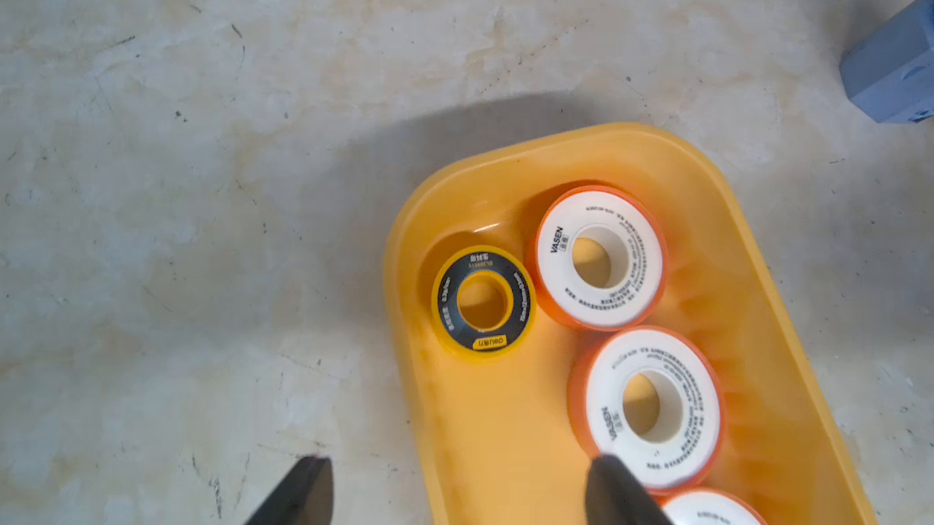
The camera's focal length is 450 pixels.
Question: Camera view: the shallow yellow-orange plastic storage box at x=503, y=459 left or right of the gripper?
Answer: right

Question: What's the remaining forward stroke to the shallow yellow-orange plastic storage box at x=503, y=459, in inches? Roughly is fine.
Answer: 3

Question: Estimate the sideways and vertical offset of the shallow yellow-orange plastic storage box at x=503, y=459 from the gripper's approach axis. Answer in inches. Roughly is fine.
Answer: right 1 / down 4

